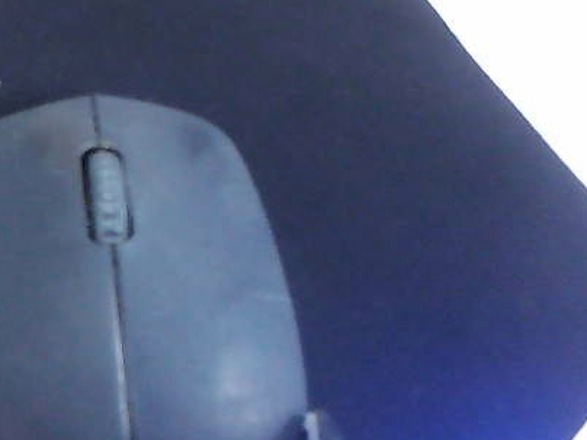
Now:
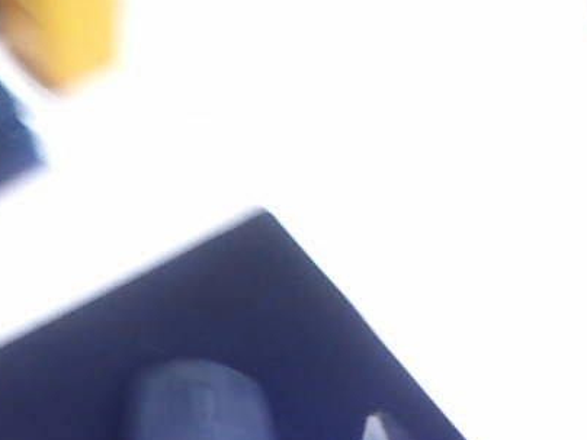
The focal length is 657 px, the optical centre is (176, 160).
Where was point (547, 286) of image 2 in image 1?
out of view
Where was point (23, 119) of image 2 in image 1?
out of view
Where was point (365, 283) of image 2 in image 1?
out of view
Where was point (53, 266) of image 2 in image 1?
out of view
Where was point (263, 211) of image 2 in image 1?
out of view
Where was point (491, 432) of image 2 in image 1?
out of view
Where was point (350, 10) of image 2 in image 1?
out of view
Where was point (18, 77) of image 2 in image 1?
out of view
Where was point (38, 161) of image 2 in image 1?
out of view
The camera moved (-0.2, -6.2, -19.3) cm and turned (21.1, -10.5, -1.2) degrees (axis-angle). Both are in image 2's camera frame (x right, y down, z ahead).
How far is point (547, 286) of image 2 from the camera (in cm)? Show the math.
Match in image 1: out of view, so can't triangulate
Estimated depth ≈ 37.5 cm
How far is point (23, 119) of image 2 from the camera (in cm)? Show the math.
Match in image 1: out of view, so can't triangulate
Estimated depth ≈ 36.8 cm
